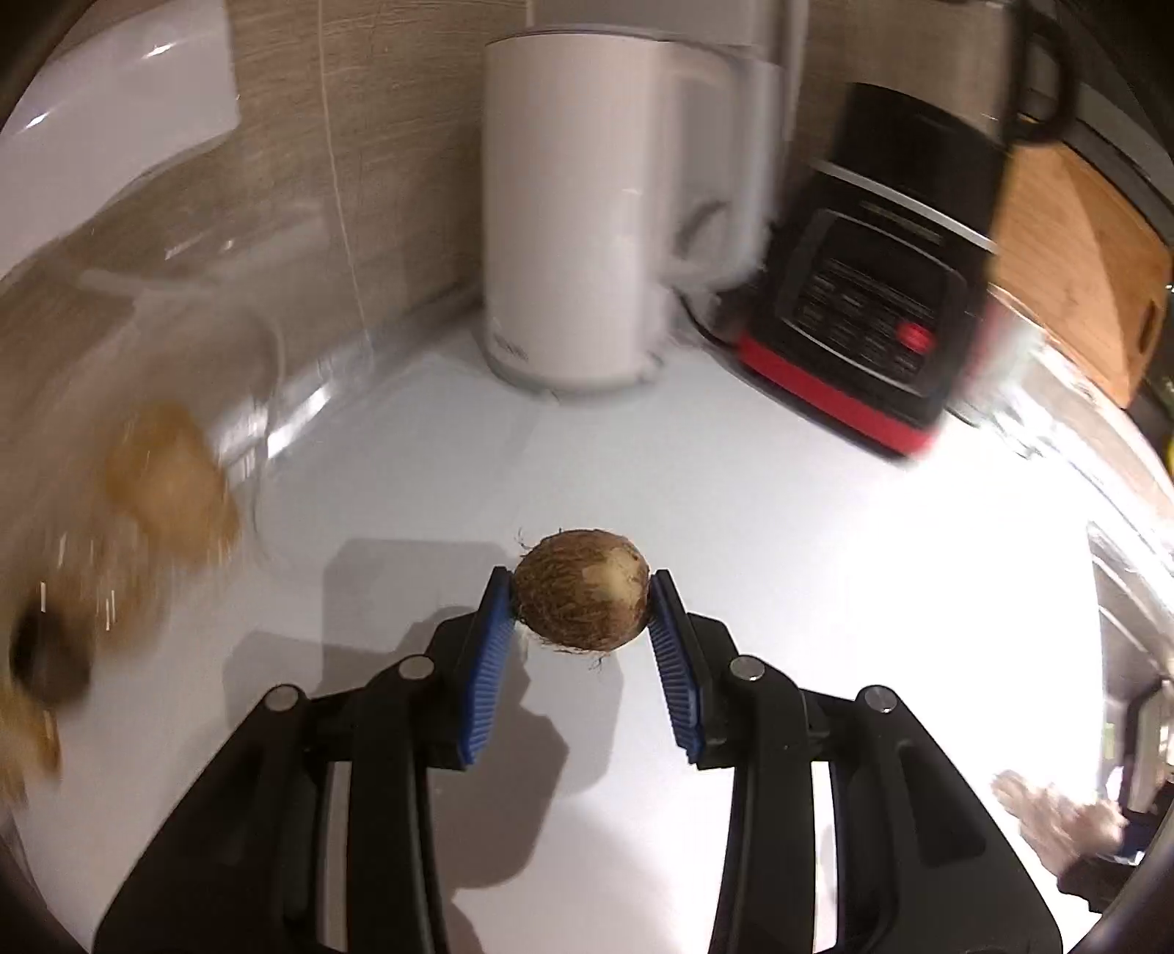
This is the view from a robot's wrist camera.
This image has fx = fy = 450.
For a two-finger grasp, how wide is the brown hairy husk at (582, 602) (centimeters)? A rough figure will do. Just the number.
3

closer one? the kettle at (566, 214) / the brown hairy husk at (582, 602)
brown hairy husk

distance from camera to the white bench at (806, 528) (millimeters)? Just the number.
236

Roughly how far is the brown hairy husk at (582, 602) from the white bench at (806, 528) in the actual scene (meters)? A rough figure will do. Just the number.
0.19

